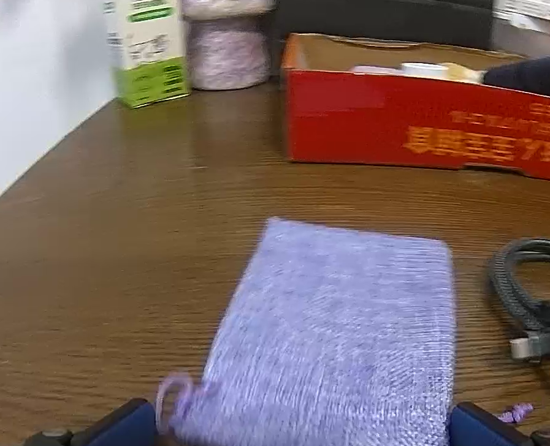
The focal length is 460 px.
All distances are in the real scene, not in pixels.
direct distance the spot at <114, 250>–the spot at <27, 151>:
59.9 centimetres
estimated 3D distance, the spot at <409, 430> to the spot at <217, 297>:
10.9 centimetres
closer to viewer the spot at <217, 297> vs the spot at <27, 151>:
the spot at <217, 297>
